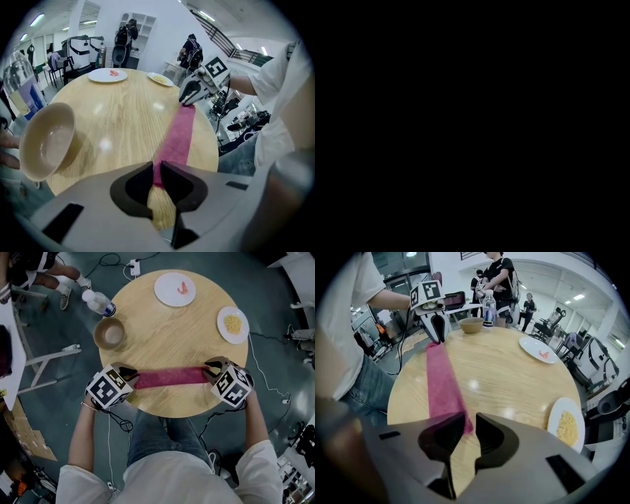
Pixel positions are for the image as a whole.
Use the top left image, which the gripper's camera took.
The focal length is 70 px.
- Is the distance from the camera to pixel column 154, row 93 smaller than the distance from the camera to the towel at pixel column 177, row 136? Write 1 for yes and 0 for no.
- 0
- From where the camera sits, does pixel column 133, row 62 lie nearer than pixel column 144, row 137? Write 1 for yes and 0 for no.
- 0
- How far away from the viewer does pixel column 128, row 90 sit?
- 22.1 cm.
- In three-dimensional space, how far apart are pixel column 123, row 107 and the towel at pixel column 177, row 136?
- 14.9 cm.
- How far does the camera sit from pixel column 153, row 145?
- 14.6 cm.
